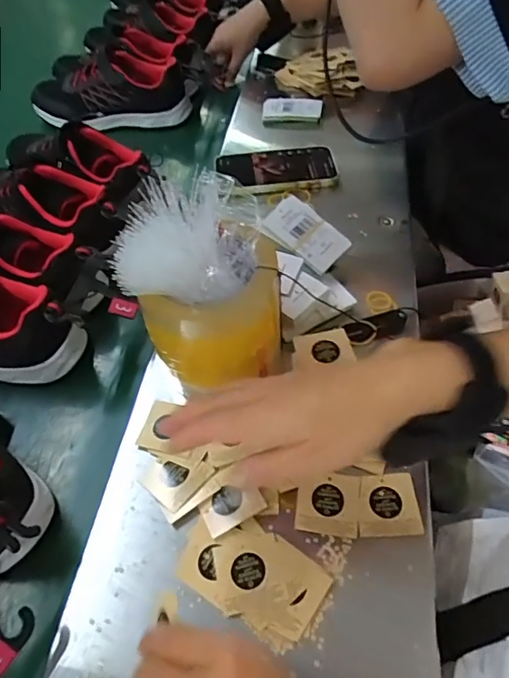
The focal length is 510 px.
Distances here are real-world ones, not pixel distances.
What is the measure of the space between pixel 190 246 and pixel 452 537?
29.9 cm

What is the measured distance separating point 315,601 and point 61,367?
300mm

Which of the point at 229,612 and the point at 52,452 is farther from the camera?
the point at 52,452

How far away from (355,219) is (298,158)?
0.426ft

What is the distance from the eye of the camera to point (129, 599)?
0.336 m

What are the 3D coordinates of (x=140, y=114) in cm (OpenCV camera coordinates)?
(-17.1, -33.7, 76.0)

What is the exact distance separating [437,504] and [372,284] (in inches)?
10.62

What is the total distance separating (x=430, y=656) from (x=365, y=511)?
0.303 ft

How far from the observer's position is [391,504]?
1.197 ft

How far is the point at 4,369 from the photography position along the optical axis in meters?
0.466

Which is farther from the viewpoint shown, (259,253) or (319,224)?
(319,224)

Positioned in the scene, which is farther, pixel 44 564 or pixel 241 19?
pixel 241 19

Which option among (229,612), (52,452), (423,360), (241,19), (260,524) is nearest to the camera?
(423,360)

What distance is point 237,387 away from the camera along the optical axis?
1.085 ft

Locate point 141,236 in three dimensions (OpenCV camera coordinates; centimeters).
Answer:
(-7.5, -6.8, 33.8)

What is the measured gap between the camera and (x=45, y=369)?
0.467 m

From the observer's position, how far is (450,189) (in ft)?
2.222

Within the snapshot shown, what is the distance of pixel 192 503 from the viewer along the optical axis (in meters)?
0.373

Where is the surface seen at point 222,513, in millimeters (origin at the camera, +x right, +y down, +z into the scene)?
(-23, 126, 366)

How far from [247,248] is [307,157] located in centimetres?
33.5

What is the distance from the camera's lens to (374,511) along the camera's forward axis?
36.3 centimetres

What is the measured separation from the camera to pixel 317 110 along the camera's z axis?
2.353 ft

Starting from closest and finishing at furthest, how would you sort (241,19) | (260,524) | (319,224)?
1. (260,524)
2. (319,224)
3. (241,19)
